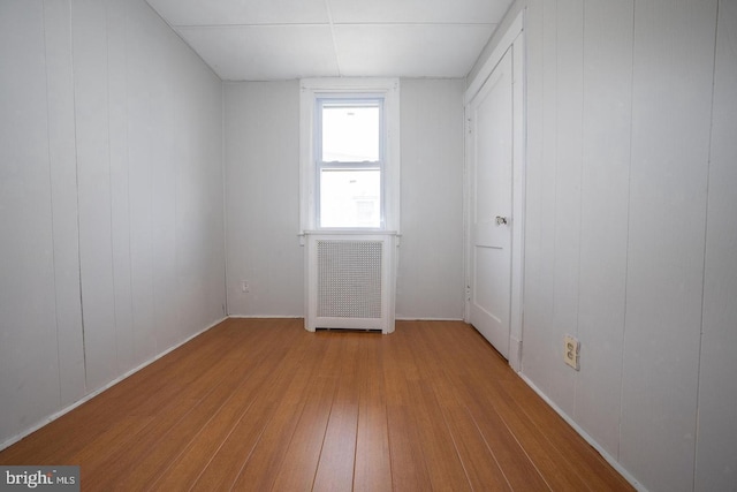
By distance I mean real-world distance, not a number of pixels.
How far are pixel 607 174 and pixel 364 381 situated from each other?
4.74 feet

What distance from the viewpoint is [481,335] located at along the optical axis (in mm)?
2465

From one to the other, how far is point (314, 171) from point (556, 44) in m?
2.10

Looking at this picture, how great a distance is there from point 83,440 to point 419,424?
131cm

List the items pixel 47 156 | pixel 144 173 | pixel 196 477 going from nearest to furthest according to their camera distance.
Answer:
pixel 196 477
pixel 47 156
pixel 144 173

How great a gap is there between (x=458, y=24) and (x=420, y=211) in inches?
57.1

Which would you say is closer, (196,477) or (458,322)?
(196,477)

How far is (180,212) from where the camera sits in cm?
229

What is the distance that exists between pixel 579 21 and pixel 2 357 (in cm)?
260

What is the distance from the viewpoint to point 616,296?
3.46 feet

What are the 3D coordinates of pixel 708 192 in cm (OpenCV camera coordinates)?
(84, -13, 76)

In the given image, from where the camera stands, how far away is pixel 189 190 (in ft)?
7.93

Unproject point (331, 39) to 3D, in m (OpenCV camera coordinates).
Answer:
(-0.29, -1.57, 2.34)

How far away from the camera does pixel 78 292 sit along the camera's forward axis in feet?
4.79

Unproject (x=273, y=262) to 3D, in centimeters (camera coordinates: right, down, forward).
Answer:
(-93, 16, 298)

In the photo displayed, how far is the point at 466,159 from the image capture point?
2.83m

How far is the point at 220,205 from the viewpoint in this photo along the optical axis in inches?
114

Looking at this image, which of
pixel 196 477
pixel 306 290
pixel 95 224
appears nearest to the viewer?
pixel 196 477

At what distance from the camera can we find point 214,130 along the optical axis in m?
2.80

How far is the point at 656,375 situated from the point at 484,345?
1.41 metres

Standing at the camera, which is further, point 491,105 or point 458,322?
point 458,322

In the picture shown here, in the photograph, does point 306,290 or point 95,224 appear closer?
point 95,224

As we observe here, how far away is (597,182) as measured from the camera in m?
1.15
